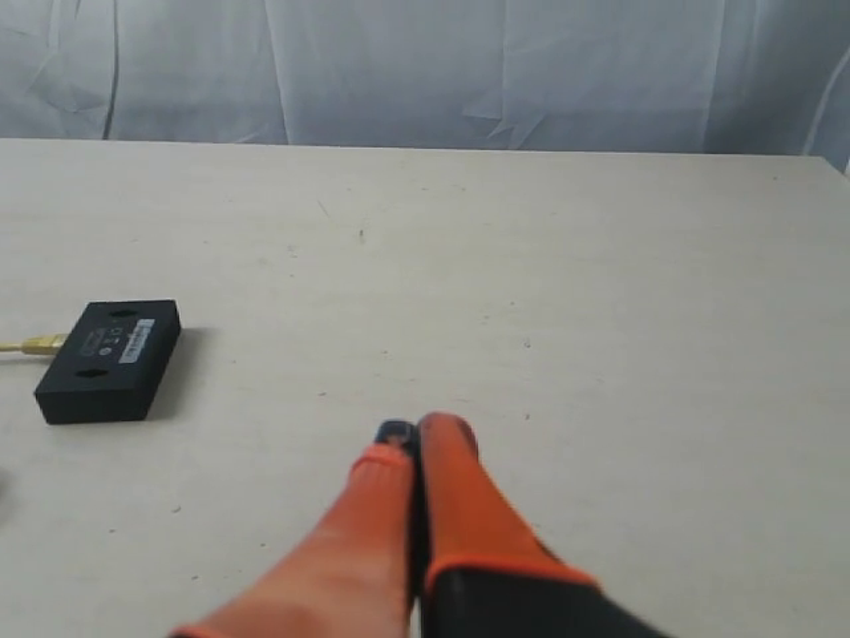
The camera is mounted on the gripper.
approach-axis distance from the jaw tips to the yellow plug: 10.0 in
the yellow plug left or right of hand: Left
